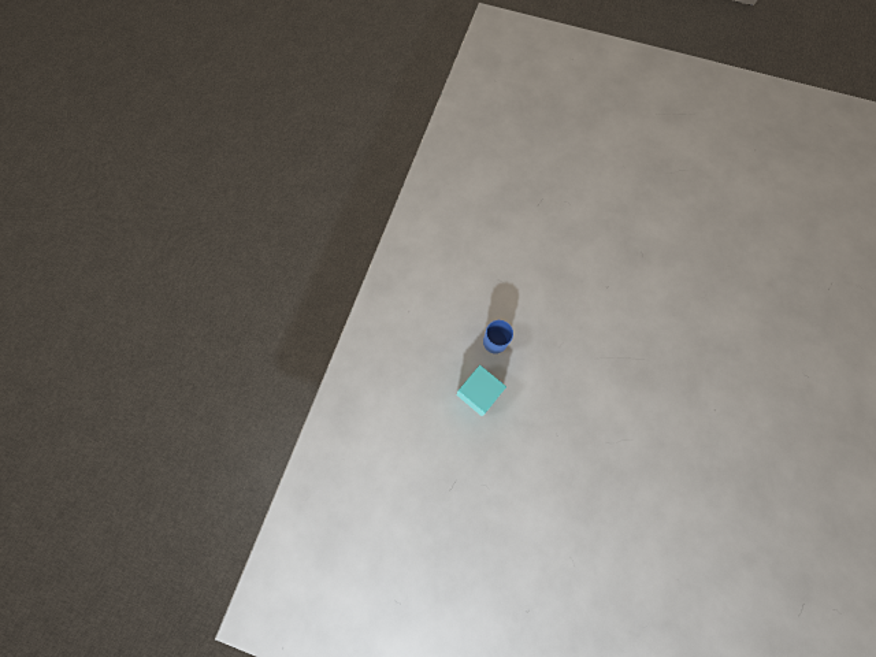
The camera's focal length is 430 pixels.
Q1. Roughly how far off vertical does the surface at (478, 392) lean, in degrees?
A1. 90

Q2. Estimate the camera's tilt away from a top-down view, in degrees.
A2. 16

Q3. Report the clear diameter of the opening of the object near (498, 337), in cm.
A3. 3.0

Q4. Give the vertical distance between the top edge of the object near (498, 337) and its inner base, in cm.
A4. 3.8

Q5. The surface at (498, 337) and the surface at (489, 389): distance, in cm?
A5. 8.2

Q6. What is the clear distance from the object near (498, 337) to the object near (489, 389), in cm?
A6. 2.8

